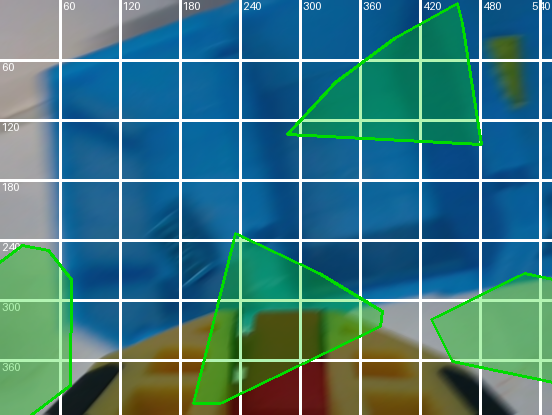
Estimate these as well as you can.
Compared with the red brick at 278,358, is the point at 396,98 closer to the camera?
no
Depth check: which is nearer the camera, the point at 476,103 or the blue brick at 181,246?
the point at 476,103
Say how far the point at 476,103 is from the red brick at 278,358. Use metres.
roughly 0.197 m
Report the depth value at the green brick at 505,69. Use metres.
roughly 0.288 m
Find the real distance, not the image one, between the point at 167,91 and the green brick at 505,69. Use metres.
roughly 0.295 m
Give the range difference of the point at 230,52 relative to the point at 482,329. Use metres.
roughly -0.041 m
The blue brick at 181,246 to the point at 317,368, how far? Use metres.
roughly 0.283 m
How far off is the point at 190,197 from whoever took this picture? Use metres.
roughly 0.344 m
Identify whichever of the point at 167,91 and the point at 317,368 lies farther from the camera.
the point at 167,91
